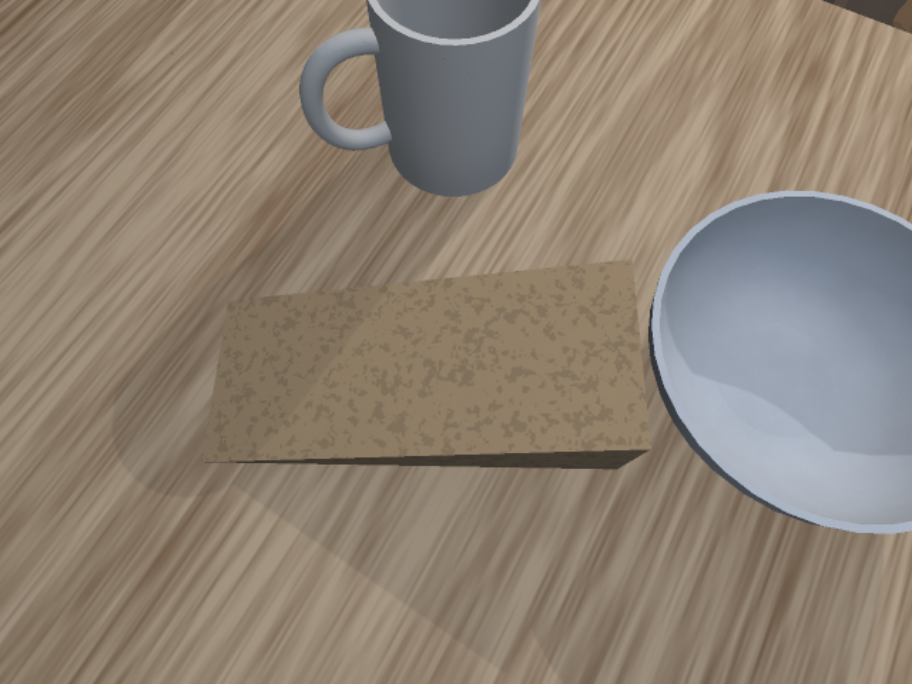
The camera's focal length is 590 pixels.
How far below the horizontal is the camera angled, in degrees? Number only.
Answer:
69
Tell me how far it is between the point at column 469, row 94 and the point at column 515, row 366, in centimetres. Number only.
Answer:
11.3
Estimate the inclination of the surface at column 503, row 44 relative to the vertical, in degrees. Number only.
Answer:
0
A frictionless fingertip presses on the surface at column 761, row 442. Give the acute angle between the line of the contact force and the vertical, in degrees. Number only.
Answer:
6
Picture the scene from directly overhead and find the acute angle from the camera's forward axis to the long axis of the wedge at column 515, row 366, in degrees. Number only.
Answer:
90
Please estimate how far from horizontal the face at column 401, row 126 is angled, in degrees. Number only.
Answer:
90
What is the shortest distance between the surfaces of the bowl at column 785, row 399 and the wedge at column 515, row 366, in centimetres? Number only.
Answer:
0.5
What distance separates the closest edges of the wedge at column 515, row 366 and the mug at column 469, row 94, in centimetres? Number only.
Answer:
6.1
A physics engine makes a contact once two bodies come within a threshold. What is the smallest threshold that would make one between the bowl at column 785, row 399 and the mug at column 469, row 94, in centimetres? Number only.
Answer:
9.4
